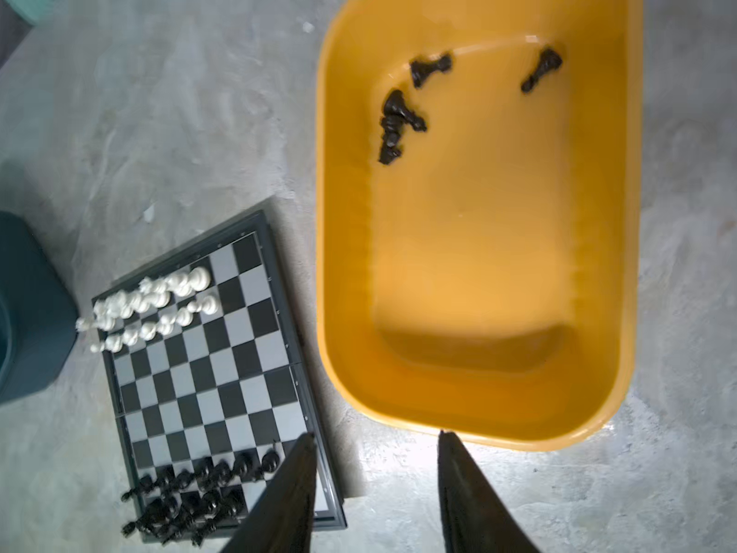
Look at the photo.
Please report the distance between the lens and point (171, 399). Report lengths in millimeters. Roughly is fine.
312 millimetres

Point (728, 114) is how far from the camera (millimeters)? Roughly is fine.
169 millimetres

What's the range from the camera to point (67, 130) (millimeters)? Roughly is fine.
402 millimetres

